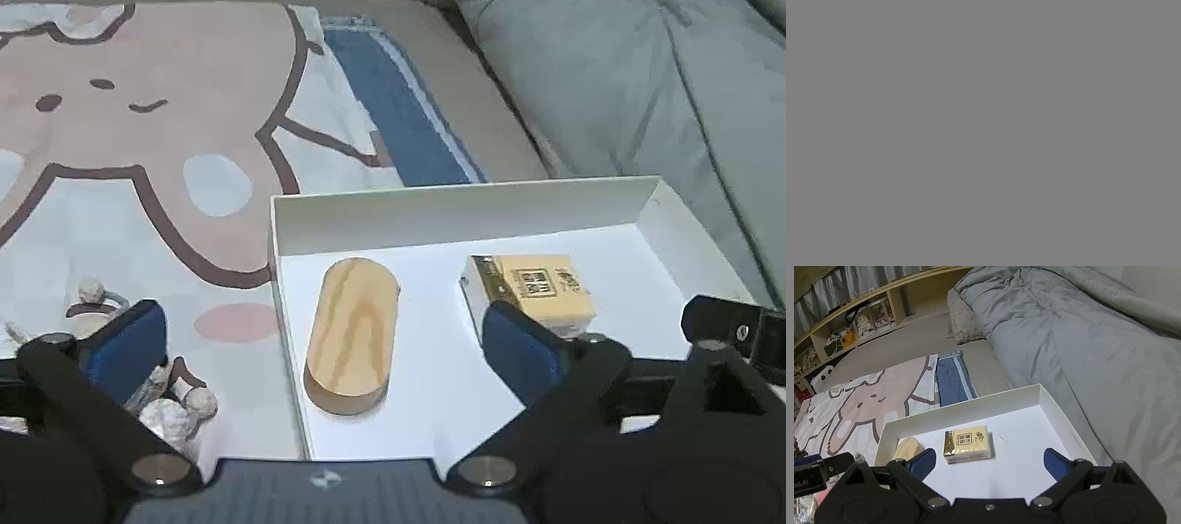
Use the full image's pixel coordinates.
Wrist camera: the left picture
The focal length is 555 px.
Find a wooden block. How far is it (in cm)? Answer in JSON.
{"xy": [352, 336], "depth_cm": 28.1}
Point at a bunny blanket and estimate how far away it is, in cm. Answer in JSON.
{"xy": [30, 114], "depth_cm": 40.1}
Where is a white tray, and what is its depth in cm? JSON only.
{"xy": [459, 214], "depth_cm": 35.7}
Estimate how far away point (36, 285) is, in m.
0.294
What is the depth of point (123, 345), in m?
0.112
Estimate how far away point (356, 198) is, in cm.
32.9
